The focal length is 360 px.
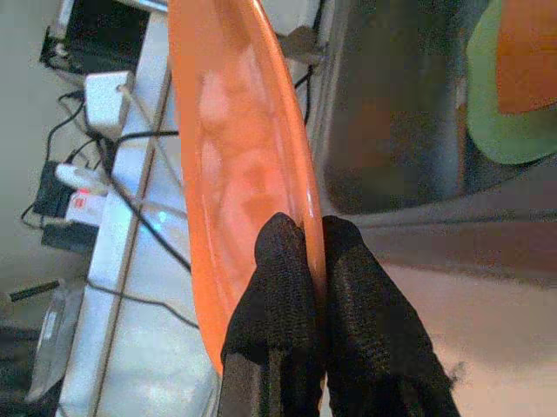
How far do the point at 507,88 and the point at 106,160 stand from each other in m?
0.45

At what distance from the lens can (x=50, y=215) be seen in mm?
472

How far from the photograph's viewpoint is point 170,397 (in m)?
0.45

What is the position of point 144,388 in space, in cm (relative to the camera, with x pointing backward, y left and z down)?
(-44.5, 17.5, 22.3)

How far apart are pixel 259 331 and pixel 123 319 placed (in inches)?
17.53

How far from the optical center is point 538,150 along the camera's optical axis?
0.946 ft

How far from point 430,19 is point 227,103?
369 mm

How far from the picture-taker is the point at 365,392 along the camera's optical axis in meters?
0.06

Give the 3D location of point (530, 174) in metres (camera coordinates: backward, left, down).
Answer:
(-0.118, -0.085, -0.013)

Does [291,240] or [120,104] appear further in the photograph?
[120,104]

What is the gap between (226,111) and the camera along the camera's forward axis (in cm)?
18.6

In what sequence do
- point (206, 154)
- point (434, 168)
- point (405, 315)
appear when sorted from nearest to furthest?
point (405, 315)
point (206, 154)
point (434, 168)

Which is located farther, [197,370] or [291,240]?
[197,370]

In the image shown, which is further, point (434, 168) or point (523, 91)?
point (434, 168)

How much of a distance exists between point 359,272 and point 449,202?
108 mm

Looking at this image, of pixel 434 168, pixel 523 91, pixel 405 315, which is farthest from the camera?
pixel 434 168

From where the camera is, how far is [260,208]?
0.569ft

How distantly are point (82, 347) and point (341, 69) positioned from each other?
45.5 centimetres

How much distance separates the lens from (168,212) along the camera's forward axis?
45.7 cm

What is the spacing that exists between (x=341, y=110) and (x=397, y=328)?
1.226ft

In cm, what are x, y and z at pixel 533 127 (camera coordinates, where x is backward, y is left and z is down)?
(-29.5, -21.4, -7.4)

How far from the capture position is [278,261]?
0.237 feet

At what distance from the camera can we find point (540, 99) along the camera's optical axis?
25.5 centimetres
